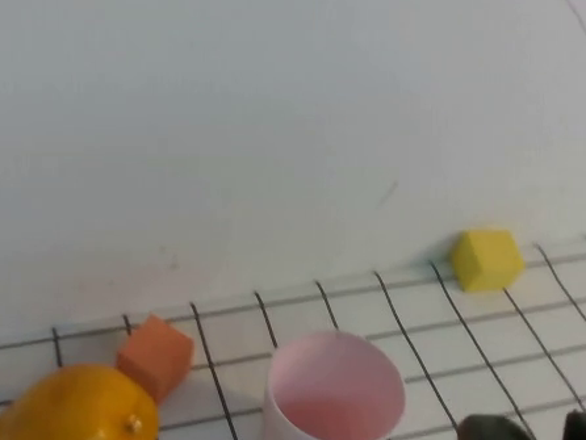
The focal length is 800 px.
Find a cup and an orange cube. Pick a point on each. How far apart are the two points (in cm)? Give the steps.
Cup: at (334, 402), depth ~ 51.0 cm
Orange cube: at (157, 356), depth ~ 50.3 cm
Gap across the image ~ 11.6 cm
Depth gap = 51.0 - 50.3 = 0.7 cm
Total distance = sqrt(gap across the image**2 + depth gap**2) = sqrt(11.6**2 + 0.7**2) = 11.6 cm
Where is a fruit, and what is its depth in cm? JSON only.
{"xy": [75, 439], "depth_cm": 42.5}
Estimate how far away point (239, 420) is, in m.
0.516
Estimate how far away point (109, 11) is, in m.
0.370
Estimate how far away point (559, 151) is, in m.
0.556
